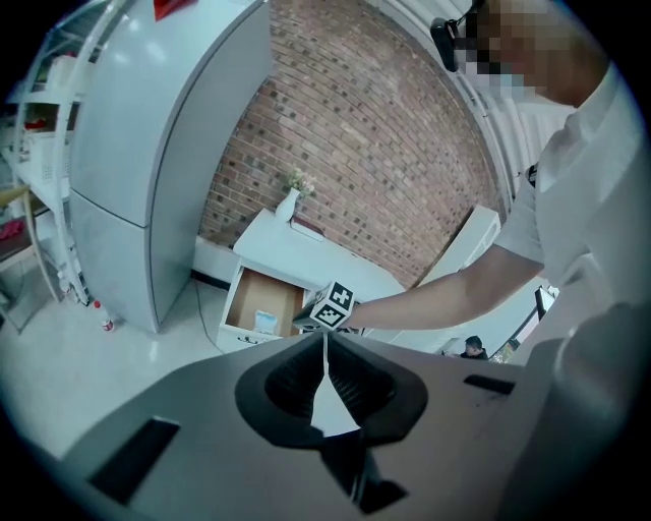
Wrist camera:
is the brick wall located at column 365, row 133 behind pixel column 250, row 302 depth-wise yep
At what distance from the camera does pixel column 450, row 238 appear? 1704 mm
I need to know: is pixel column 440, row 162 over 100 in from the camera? nope
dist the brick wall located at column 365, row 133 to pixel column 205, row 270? 1717 mm
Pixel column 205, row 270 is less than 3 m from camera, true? yep
